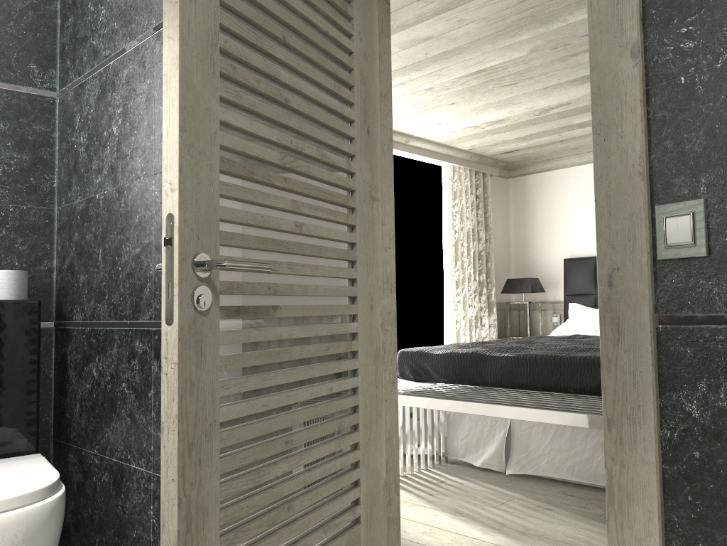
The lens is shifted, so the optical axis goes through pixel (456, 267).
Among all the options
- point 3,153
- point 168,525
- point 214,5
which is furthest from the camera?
point 3,153

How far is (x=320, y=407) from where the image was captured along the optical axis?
2024 mm

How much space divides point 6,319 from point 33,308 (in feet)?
0.35

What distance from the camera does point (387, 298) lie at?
2.52 m

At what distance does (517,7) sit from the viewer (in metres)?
3.52

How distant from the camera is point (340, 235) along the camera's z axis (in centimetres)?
219

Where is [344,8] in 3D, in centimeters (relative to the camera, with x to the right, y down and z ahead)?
(-41, -96, 229)

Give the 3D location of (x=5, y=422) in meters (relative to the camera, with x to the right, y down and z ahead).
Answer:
(-1.92, 0.66, 2.64)

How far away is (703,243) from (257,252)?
3.92ft

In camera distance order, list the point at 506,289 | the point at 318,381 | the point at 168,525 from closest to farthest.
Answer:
the point at 168,525
the point at 318,381
the point at 506,289

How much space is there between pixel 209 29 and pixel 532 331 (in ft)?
20.4

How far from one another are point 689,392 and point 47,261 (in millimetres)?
2968

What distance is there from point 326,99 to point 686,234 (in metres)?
1.32

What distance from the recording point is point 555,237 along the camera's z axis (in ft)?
24.0

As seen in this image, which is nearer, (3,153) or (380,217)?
(380,217)

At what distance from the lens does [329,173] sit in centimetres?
214

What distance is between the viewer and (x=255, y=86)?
178cm

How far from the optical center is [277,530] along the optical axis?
5.97ft

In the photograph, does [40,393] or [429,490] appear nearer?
[40,393]

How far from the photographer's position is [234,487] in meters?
1.63

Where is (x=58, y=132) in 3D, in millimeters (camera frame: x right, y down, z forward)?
(-1944, -663, 3032)

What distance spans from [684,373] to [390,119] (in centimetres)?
166

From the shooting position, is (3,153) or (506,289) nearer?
(3,153)
